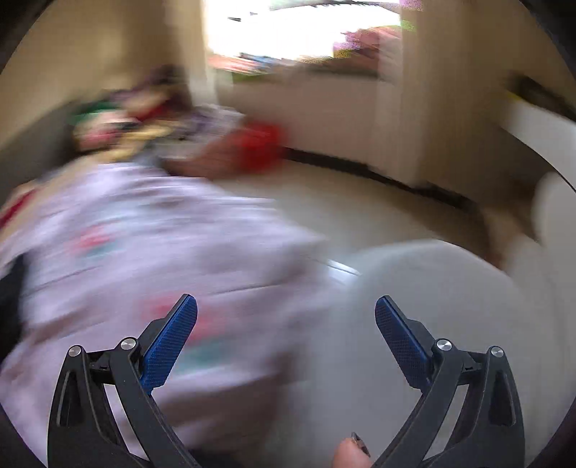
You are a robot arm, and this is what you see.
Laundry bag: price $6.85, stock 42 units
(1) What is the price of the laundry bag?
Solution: $6.85
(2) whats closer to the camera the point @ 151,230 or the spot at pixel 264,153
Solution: The point @ 151,230.
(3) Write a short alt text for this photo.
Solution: Open gripper with blue pads in a blurry room
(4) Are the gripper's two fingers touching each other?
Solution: No, there is a wide gap between them.
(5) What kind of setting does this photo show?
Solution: A room indoors
